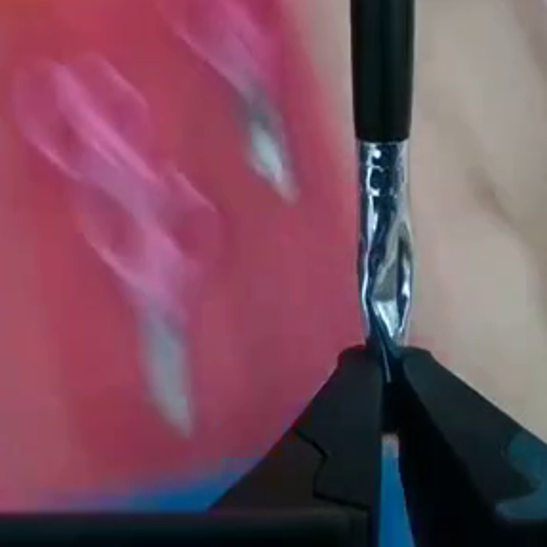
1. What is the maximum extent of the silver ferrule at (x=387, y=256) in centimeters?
roughly 3.3cm
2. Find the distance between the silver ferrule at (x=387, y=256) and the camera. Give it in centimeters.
roughly 9.8cm
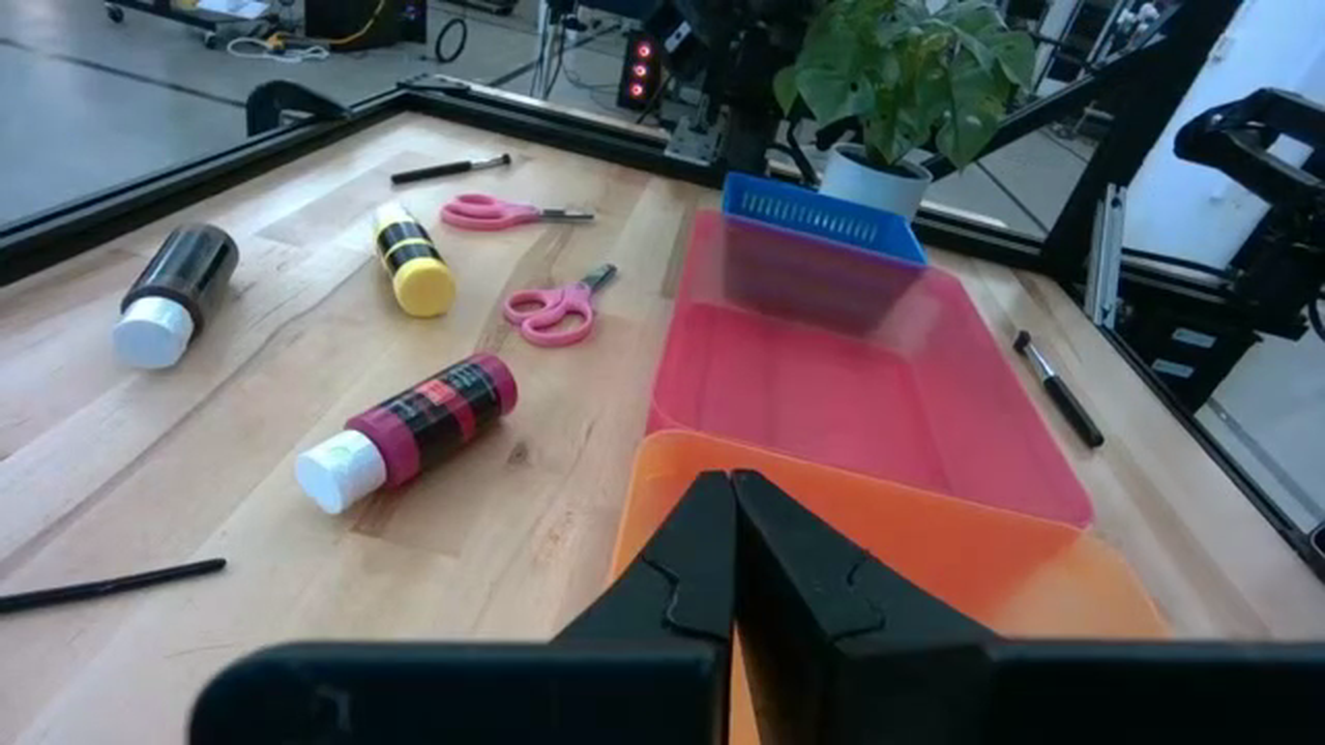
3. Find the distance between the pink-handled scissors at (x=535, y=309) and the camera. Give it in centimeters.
roughly 43.2cm
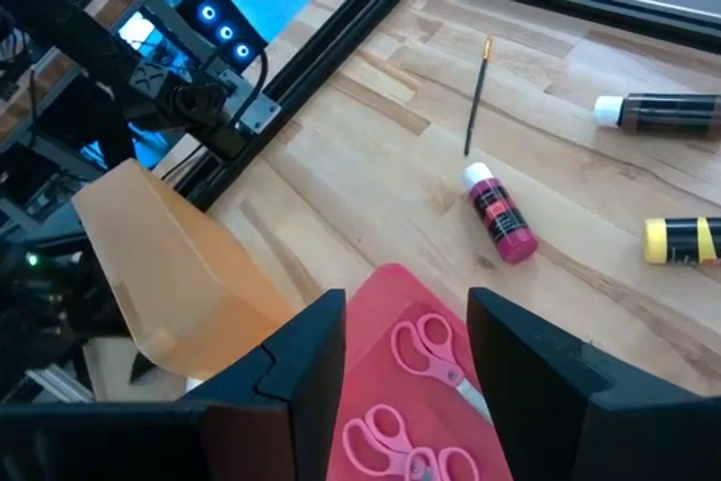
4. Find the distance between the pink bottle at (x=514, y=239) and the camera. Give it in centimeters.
roughly 36.2cm
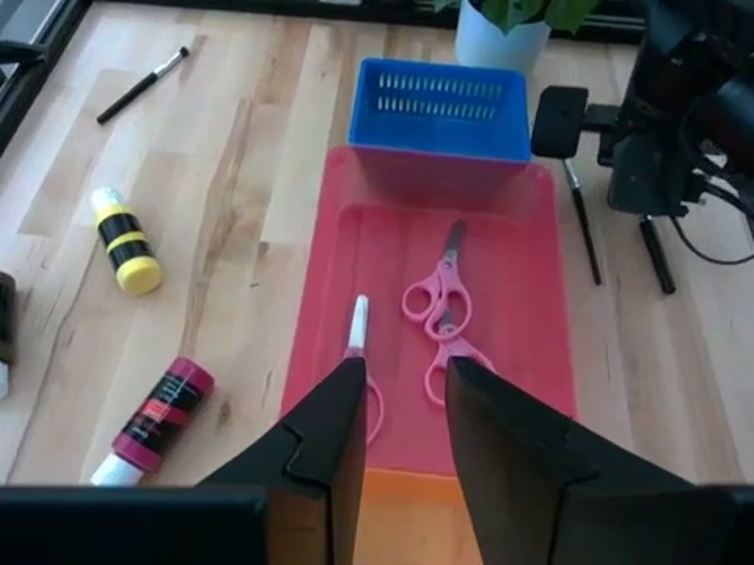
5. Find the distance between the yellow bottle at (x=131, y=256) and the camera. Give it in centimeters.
roughly 40.6cm
